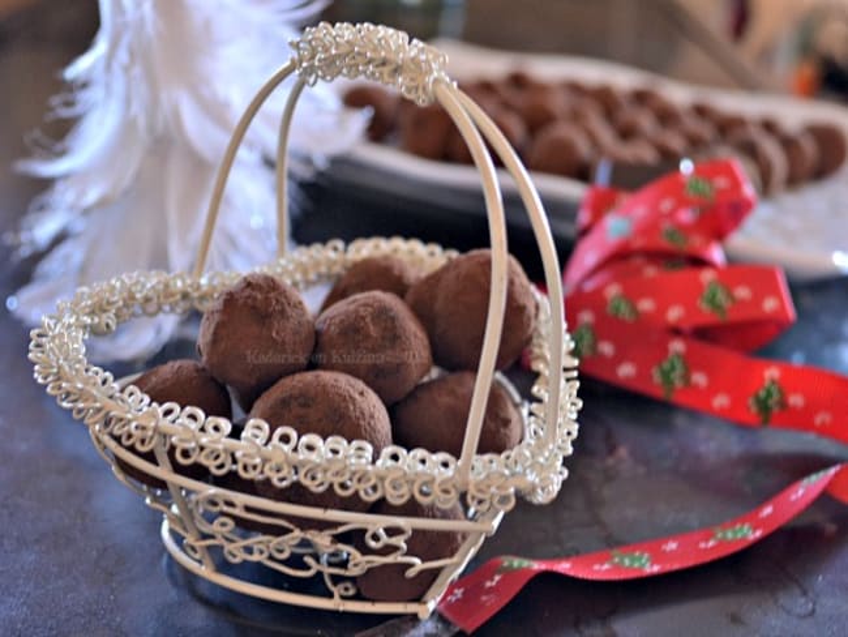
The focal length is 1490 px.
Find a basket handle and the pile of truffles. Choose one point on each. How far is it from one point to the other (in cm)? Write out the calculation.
Basket handle: at (463, 112), depth ≈ 31.1 cm
Pile of truffles: at (358, 379), depth ≈ 32.7 cm
Offset across the image ≈ 6.1 cm
Depth offset = 32.7 - 31.1 = 1.6 cm
Distance = sqrt(offset across the image^2 + depth offset^2) = sqrt(6.1^2 + 1.6^2) = 6.3 cm
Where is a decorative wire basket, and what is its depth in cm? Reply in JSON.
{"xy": [316, 457], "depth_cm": 29.7}
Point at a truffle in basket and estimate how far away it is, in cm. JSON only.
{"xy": [324, 420], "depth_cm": 31.1}
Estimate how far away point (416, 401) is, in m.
0.34
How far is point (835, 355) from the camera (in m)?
0.49
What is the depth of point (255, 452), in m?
0.30
